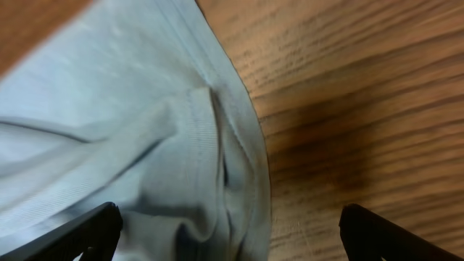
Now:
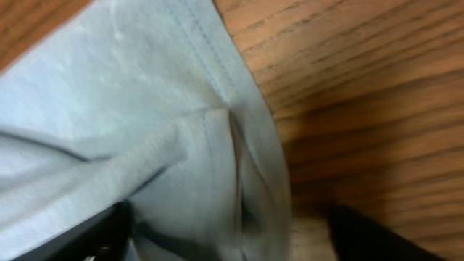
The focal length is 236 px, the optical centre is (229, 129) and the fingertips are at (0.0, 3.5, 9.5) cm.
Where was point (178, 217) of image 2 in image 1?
[171, 182]
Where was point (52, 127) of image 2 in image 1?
[56, 116]
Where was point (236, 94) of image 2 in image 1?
[217, 77]
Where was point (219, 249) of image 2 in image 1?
[206, 207]
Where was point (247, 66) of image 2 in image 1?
[226, 53]
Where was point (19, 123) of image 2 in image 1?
[27, 114]
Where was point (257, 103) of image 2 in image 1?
[236, 84]
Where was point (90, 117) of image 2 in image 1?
[92, 104]
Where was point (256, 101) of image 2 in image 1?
[234, 83]
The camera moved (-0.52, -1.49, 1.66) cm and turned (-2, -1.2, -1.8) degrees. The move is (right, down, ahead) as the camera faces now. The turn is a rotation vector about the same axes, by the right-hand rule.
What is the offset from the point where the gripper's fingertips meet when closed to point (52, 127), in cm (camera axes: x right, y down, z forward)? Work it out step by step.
Match in image 1: (56, 116)
Lens distortion: small
With the camera's turn undone = (56, 116) rotated by (2, 1.2, 1.8) degrees = (64, 103)
Shift in y = 103 - 127 = -24 px
Pixels from centre = 103 - 129 = -26 px
Depth = (focal length * move down - pixels from centre * move ahead) / shift = (236 * (-1.49) - (-26) * 1.66) / (-24) = (-351.64 - (-43.16)) / (-24) = -308.48 / (-24) = 12.9 cm
Right of the camera = (x - centre x) * depth / focal length = (52 - 229) * 12.9 / 236 = -9.7 cm
Down from the camera = (y - centre y) * depth / focal length = (127 - 129) * 12.9 / 236 = -0.1 cm
From the fingertips = (right, down, depth) - fingertips = (-9.7, -0.1, 12.9) - (0.0, 3.5, 9.5) = (-9.7, -3.6, 3.4) cm
Between the fingers? no
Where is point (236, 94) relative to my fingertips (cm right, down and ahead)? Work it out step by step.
Match in image 1: (217, 77)
Lens distortion: small
With the camera's turn undone = (217, 77) rotated by (2, 1.2, 1.8) degrees = (224, 68)
Shift in y = 68 - 94 = -26 px
Pixels from centre = 68 - 129 = -61 px
Depth = (focal length * move down - pixels from centre * move ahead) / shift = (236 * (-1.49) - (-61) * 1.66) / (-26) = (-351.64 - (-101.26)) / (-26) = -250.38 / (-26) = 9.6 cm
Right of the camera = (x - centre x) * depth / focal length = (236 - 229) * 9.6 / 236 = 0.3 cm
Down from the camera = (y - centre y) * depth / focal length = (94 - 129) * 9.6 / 236 = -1.4 cm
From the fingertips = (right, down, depth) - fingertips = (0.3, -1.4, 9.6) - (0.0, 3.5, 9.5) = (0.3, -4.9, 0.1) cm
Between the fingers? no
